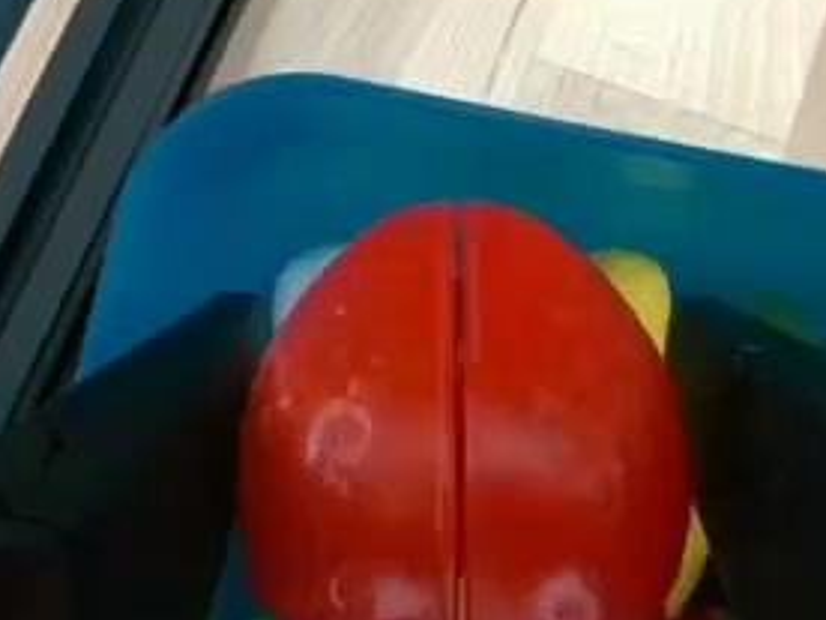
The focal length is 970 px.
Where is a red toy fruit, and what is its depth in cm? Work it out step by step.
Pixel: (468, 456)
Edge pixels: (245, 413), (685, 462)
Apparent span = √((685 - 245)² + (462 - 413)²) = 443 px
Actual span ≈ 4.1 cm
Distance from the camera = focal length · actual span / apparent span = 970 · 4.1 / 443 = 9.0 cm
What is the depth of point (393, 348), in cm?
8.8
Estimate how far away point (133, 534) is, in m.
0.068
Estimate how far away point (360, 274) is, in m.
0.094
